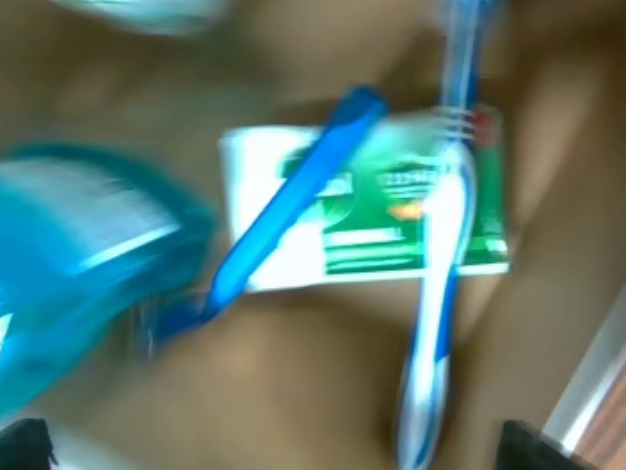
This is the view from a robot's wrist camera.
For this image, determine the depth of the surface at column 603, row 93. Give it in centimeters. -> It's about 20.8 centimeters away.
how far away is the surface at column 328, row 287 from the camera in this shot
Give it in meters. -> Estimated at 0.233 meters.
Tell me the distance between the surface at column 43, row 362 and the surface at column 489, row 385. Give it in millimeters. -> Just about 141 millimeters.
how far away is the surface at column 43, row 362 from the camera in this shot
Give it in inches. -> I'd estimate 4.6 inches.
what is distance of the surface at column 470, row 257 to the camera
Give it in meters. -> Approximately 0.200 meters.
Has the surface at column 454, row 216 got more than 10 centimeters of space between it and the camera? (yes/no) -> yes
